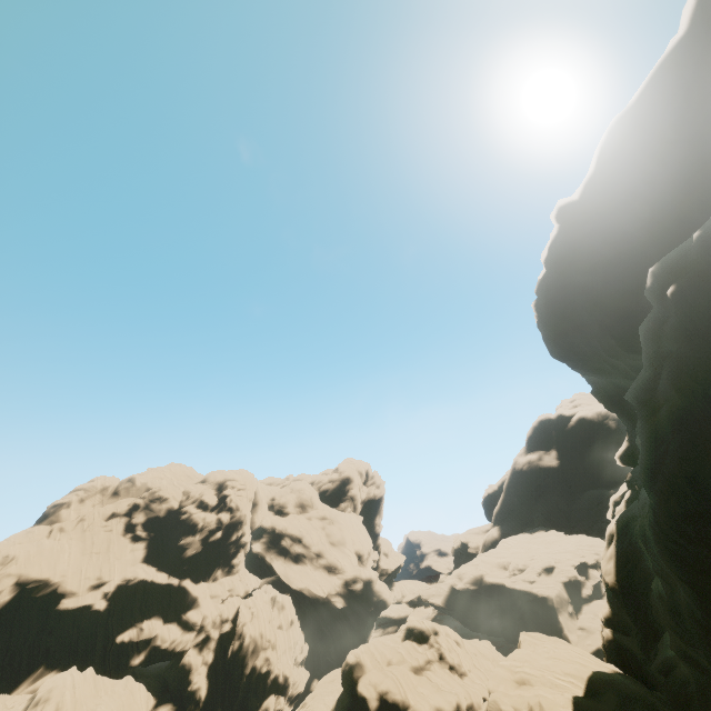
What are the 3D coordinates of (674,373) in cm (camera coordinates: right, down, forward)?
(926, 53, 1030)

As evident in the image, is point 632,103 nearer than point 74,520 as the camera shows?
Yes

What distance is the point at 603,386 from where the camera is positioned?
40.9m

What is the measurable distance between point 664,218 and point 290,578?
257ft

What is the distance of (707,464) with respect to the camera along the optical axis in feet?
29.9

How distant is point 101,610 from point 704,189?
75954 millimetres

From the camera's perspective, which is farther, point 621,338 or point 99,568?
point 99,568

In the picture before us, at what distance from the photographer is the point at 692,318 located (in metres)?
9.85

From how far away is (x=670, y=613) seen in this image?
12.1 m

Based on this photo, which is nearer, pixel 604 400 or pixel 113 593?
pixel 604 400

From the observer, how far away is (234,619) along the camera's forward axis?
51.2 m

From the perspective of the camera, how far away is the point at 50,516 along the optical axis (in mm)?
56844

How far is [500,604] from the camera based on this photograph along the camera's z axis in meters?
62.3

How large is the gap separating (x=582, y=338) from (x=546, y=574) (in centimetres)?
4774

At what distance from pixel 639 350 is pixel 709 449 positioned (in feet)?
83.4

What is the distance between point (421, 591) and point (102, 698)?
190 feet

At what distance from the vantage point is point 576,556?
62.6m

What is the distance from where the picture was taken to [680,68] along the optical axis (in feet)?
80.3

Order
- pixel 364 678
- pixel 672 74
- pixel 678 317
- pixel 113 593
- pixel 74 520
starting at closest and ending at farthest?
pixel 678 317
pixel 672 74
pixel 364 678
pixel 113 593
pixel 74 520

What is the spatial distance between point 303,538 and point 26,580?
4726cm

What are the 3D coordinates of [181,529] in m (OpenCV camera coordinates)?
(-28.52, 28.52, 58.31)

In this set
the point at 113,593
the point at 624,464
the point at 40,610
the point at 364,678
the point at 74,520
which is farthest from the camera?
the point at 74,520

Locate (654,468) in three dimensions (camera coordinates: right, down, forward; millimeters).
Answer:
(8744, 3293, 10383)
